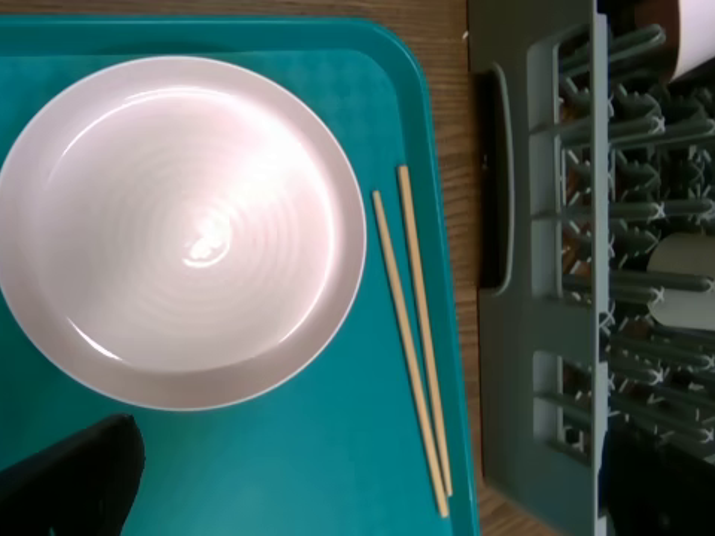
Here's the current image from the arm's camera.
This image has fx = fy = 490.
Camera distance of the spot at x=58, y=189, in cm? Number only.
24.2
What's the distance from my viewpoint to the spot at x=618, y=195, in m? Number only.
0.379
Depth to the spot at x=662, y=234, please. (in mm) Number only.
386
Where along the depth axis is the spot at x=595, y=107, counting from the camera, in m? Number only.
0.247
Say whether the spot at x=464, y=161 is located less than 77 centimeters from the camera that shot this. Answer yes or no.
yes
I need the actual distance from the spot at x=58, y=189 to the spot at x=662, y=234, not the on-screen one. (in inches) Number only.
16.6
